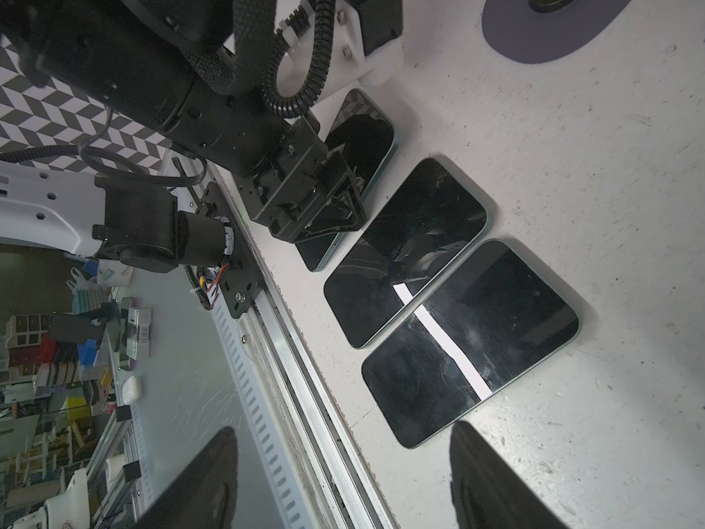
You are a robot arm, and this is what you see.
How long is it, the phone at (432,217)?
about 143 mm
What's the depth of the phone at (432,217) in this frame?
about 220 mm
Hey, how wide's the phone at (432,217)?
about 67 mm
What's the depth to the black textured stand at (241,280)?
about 373 mm
